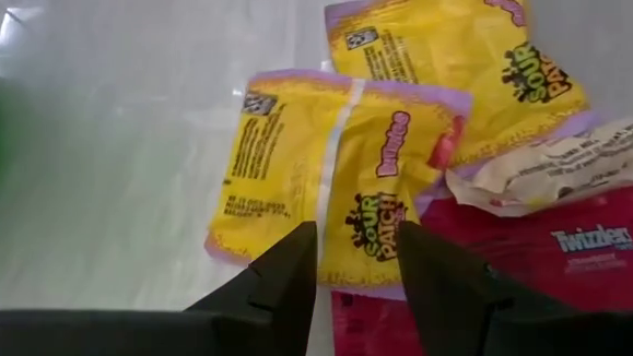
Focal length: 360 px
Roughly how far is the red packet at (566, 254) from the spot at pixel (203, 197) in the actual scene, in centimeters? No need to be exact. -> Best guess: 13 cm.
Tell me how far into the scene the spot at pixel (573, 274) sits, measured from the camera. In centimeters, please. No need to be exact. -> It's 10 cm away.
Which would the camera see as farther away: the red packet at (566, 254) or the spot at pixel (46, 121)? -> The spot at pixel (46, 121).
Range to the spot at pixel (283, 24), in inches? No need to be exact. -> Close to 6 in.
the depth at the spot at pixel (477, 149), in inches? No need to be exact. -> I'd say 5 in.
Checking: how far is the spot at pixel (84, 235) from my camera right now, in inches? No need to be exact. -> The camera is 6 in from the spot at pixel (84, 235).
